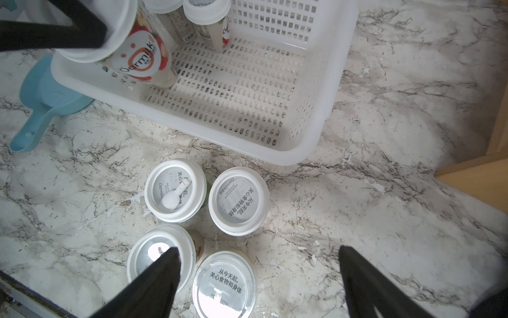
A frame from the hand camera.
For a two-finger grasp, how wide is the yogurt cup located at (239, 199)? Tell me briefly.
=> 2.6 in wide.
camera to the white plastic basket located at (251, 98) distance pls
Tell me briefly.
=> 12.1 in from the camera.
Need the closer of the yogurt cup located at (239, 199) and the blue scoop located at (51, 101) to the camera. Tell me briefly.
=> Closer: the yogurt cup
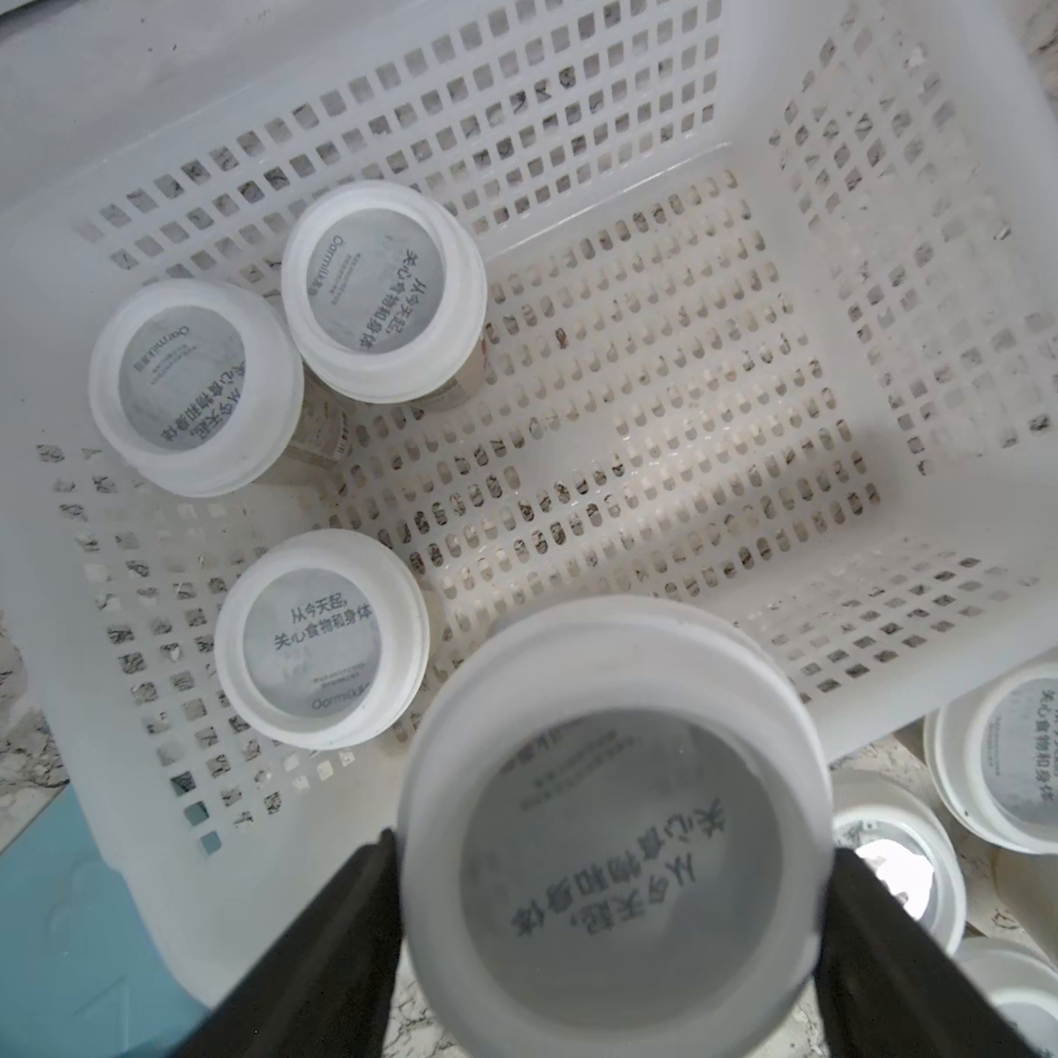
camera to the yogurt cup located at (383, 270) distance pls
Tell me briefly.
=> 8.2 in from the camera.
